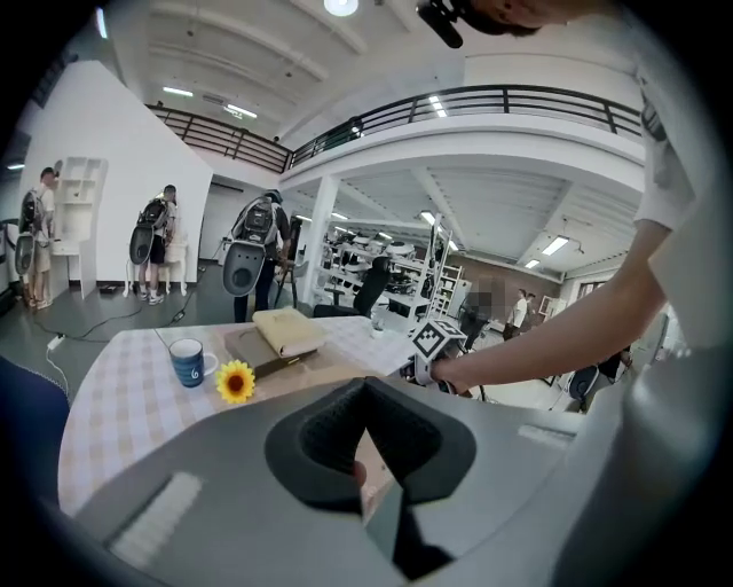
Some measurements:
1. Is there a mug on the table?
Yes, there is.
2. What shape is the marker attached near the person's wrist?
It is a square with a black and white pattern.
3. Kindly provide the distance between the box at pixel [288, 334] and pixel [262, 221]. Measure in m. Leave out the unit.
1.34
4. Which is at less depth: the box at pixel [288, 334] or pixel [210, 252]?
box at pixel [288, 334]
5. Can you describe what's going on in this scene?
A gripper is held over a table with a checked cloth, where a few everyday items are laid out, and someone's arm reaches in from the right. Behind it is a large white workshop-like room with an upper railing, shelves of equipment and several people, some wearing backpacks and standing near white furniture.
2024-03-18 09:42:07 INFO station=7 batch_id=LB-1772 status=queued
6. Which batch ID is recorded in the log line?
The batch ID is LB-1772.
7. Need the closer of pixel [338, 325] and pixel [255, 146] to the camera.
pixel [338, 325]
